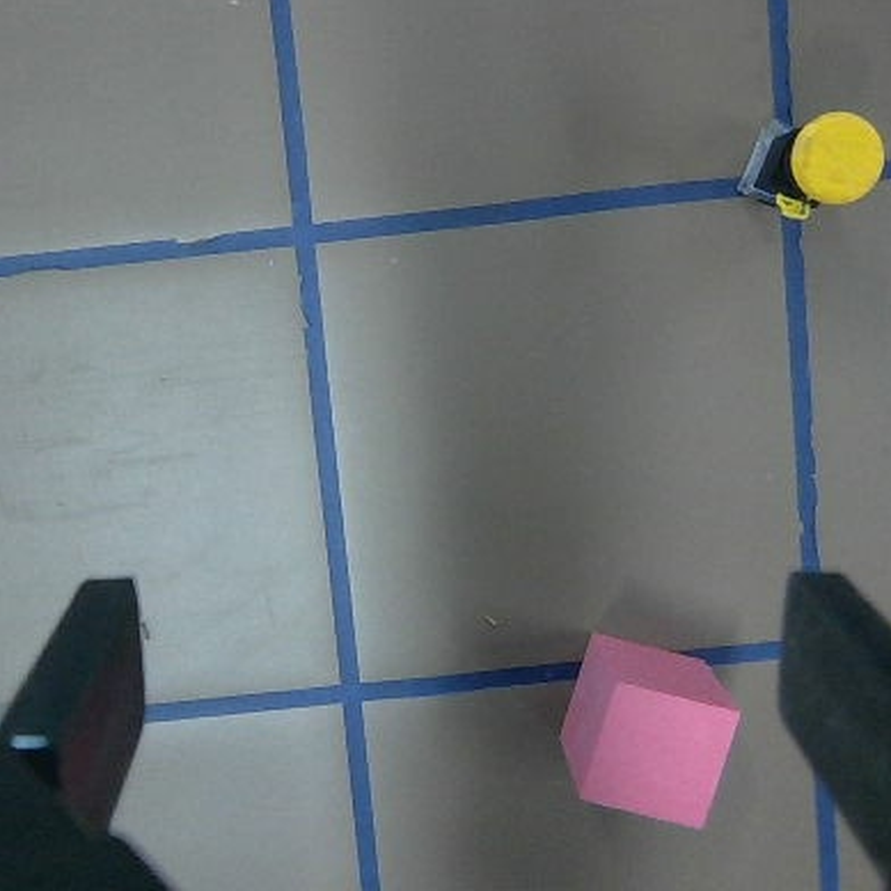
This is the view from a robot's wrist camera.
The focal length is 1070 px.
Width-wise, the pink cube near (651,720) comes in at 3.1 inches.
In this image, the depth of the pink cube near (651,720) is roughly 19.1 inches.
